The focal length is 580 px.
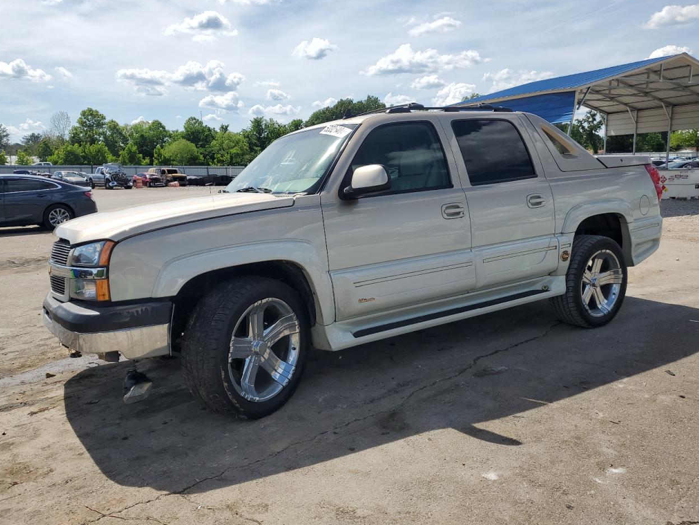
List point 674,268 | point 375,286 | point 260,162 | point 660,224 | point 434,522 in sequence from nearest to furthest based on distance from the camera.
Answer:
point 434,522 < point 375,286 < point 260,162 < point 660,224 < point 674,268

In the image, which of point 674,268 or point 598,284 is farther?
point 674,268

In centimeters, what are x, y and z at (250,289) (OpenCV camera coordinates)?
(-61, 16, 359)

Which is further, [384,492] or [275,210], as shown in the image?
[275,210]

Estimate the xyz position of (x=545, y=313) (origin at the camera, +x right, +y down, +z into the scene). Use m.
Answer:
(2.02, 0.53, 6.03)

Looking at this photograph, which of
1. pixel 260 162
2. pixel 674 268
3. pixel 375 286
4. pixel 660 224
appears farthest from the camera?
pixel 674 268

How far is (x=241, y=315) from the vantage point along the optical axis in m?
3.53

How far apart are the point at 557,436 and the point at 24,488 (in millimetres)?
2878

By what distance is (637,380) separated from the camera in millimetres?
4167

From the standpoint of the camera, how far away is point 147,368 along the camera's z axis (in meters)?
4.77

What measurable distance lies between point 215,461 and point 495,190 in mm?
2893

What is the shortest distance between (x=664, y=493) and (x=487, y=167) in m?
2.71

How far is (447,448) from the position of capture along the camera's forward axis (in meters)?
3.26

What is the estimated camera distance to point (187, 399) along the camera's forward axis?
408 cm

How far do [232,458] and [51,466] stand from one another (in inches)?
39.1

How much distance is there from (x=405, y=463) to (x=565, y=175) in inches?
123

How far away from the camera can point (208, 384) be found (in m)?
3.44

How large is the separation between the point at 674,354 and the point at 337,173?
10.1 ft

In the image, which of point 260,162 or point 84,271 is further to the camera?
point 260,162

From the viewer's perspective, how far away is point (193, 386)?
3.49 meters

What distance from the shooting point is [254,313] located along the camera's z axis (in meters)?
3.66

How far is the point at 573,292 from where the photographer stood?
5.18 metres

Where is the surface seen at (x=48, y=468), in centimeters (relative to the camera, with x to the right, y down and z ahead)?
(-164, 112, 319)
